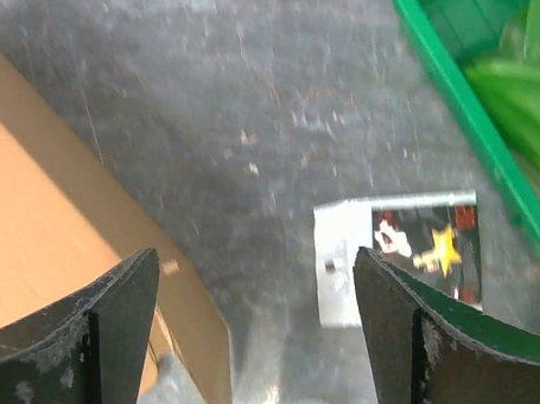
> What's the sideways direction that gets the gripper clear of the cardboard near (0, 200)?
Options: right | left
right
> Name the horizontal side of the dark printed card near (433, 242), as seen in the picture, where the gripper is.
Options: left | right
left
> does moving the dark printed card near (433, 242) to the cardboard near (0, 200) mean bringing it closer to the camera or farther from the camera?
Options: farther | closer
closer
